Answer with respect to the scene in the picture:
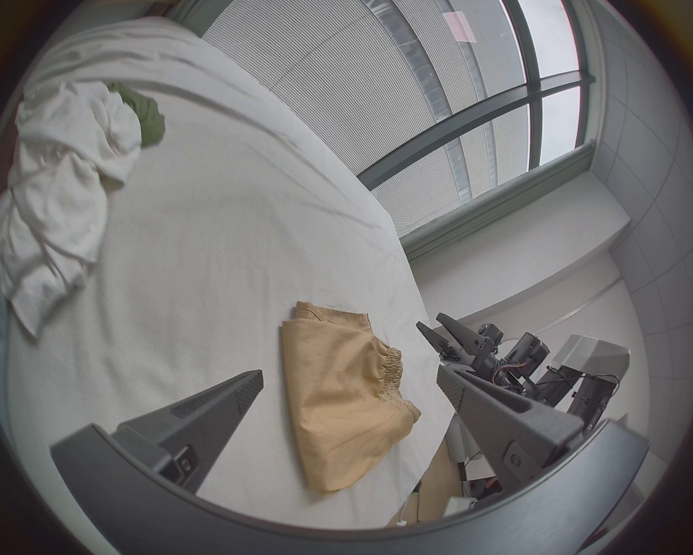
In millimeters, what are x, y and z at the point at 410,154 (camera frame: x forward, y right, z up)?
(1077, 433, 824)

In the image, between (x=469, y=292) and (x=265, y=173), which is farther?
(x=469, y=292)

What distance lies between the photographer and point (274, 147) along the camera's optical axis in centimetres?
39.9

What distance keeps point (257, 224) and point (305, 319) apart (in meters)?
0.165

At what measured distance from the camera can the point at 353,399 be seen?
24.2cm

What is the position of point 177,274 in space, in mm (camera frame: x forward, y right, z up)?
(151, -174, 3)

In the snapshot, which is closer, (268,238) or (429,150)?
(268,238)

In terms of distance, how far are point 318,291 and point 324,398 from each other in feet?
0.584

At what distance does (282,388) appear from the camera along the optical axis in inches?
7.78

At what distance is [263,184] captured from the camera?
12.49 inches

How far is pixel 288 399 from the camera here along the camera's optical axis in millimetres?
195

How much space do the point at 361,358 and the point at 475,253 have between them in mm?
1897

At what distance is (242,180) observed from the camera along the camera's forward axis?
0.904 ft

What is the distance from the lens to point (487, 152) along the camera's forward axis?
42.23 inches

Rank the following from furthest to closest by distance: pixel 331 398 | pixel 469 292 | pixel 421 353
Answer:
pixel 469 292, pixel 421 353, pixel 331 398

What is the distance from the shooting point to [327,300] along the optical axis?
0.339 m

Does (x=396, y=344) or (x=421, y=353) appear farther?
(x=421, y=353)

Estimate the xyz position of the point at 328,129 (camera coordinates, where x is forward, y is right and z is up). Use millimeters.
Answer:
(947, -108, 901)

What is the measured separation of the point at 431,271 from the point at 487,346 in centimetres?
178.6

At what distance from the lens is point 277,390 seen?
191 mm

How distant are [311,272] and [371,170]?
1217 millimetres

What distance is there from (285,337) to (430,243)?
5.953ft

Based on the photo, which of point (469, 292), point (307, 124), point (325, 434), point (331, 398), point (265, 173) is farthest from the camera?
point (469, 292)
